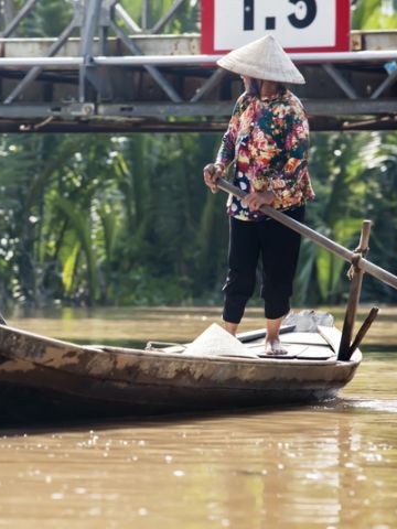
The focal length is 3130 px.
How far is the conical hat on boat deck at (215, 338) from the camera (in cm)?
1486.7
